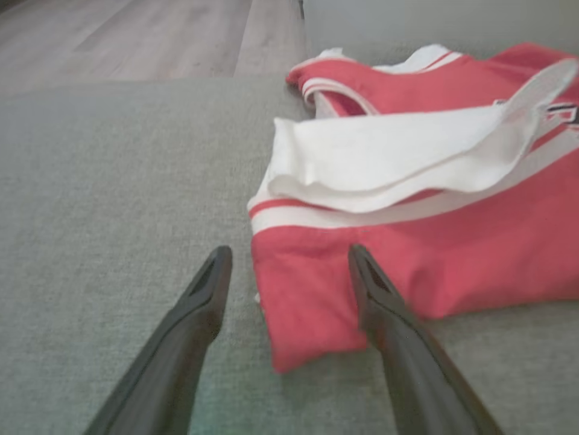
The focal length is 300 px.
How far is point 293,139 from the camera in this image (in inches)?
5.22

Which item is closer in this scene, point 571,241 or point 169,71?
point 571,241

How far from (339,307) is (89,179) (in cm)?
15.3

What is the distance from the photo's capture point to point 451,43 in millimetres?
403

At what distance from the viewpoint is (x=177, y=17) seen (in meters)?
1.500

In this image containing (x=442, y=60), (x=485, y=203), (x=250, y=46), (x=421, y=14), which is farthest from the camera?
(x=250, y=46)

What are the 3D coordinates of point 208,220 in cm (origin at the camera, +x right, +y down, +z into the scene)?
(-3.8, 0.2, 13.9)

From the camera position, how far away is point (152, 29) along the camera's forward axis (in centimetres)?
138.7

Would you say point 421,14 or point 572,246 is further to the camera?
point 421,14

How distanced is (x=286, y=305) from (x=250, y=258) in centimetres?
3.4

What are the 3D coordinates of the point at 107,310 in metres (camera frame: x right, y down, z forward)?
(-0.070, 0.036, 0.110)

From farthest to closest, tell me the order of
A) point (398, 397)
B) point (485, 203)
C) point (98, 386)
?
point (485, 203), point (98, 386), point (398, 397)

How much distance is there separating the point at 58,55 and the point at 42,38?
28.7 cm

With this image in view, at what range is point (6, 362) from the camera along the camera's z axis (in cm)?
9.8

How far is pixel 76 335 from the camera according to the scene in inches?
4.09

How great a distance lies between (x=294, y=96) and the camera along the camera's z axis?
228mm

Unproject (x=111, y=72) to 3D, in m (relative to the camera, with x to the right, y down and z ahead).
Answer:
(-0.664, -0.541, 1.095)

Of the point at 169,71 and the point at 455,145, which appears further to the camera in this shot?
the point at 169,71

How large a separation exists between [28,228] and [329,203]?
0.146 meters

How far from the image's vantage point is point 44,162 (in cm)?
17.7

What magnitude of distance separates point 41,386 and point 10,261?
0.066 m

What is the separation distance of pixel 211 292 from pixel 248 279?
0.116 ft

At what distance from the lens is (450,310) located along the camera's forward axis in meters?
0.100
